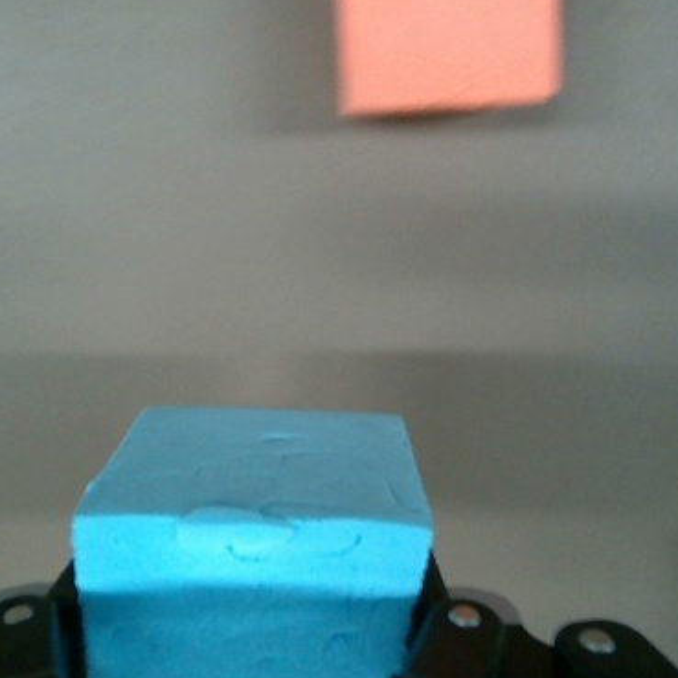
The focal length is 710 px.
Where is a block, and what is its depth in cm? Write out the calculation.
Location: (254, 542)
Opposite edges: (76, 567), (425, 567)
Size in the image = 425 - 76 = 349 px
Physical size ≈ 5.8 cm
Distance = focal length * physical size / size in the image = 710 * 5.8 / 349 = 11.8 cm
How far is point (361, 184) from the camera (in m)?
0.269
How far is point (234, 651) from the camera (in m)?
0.118
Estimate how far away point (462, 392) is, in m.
0.285
